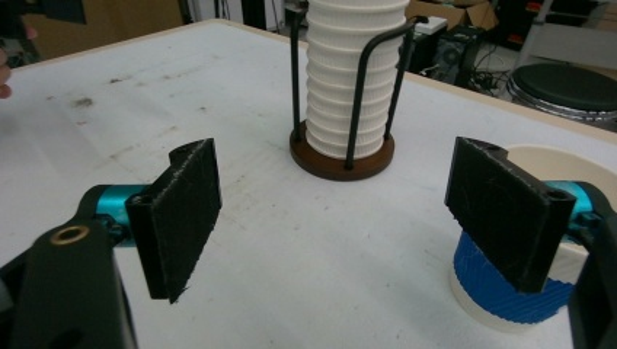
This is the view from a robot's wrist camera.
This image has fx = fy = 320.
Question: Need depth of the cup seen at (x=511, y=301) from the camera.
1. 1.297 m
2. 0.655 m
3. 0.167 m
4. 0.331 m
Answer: 3. 0.167 m

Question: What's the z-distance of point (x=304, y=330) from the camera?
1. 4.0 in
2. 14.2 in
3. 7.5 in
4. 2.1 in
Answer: 3. 7.5 in

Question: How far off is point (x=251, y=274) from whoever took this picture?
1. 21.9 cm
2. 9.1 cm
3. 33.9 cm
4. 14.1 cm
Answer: 1. 21.9 cm

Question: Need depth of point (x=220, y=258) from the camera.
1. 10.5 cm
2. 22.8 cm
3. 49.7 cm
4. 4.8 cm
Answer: 2. 22.8 cm

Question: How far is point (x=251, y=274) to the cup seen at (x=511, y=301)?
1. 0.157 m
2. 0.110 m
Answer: 1. 0.157 m

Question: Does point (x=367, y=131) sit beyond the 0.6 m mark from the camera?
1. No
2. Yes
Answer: 1. No

